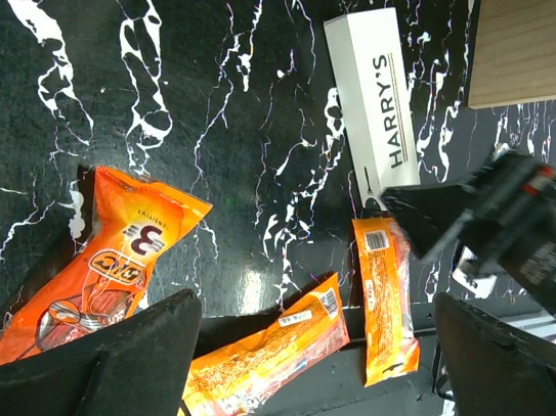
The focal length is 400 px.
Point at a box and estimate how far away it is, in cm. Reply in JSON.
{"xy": [362, 40], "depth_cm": 32.0}
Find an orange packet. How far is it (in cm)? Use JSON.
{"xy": [231, 380], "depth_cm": 30.6}
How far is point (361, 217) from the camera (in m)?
0.396
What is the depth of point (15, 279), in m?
0.227
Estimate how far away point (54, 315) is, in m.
0.216
